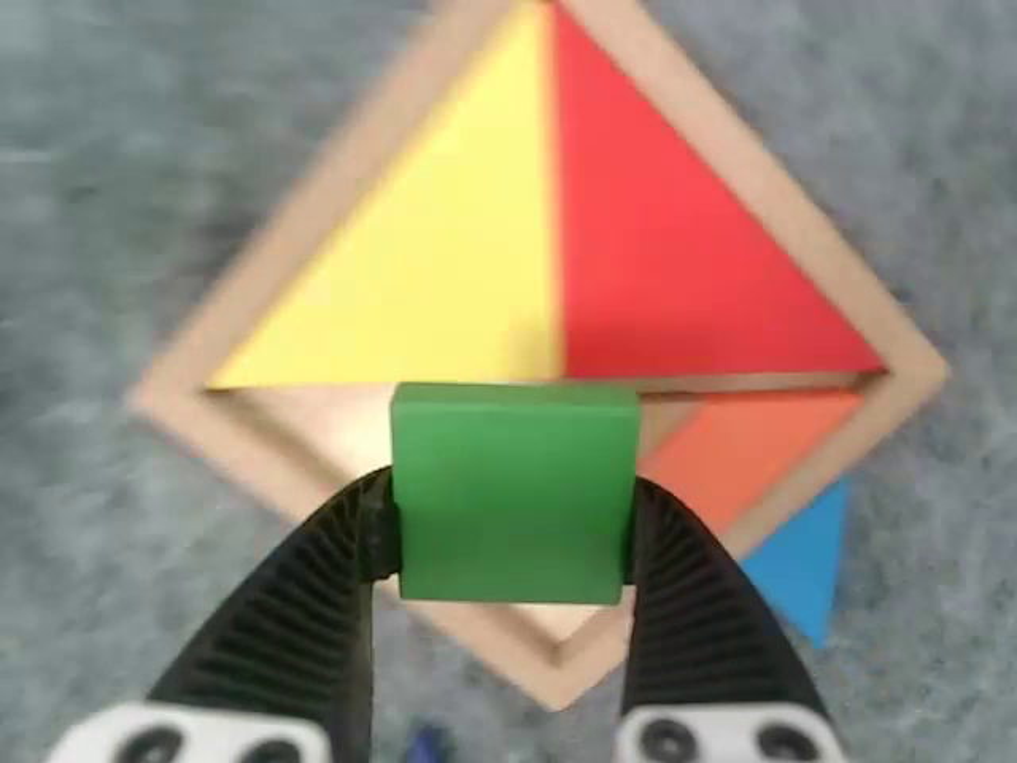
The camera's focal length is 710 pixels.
**Question:** If the centre marker had to be moved to sit on the red triangle @ (679, 286), should the marker go left or right?
**Answer:** right

**Question:** By the rule that equal-sized things look smaller with distance, which of two equal-sized objects at these positions would seem smallest, the green square or the blue triangle @ (796, 563)?
**Answer:** the blue triangle

**Question:** Pushing the green square over toward the blue triangle @ (796, 563): left or right, camera view?
**Answer:** right

**Question:** From the viewpoint of someone looking back toward the camera, is the blue triangle @ (796, 563) left of the green square?
**Answer:** yes

**Question:** Suppose the image is rotated 180 degrees. Which of the blue triangle @ (796, 563) or the yellow triangle @ (433, 286) would end up nearer the bottom edge?
**Answer:** the yellow triangle

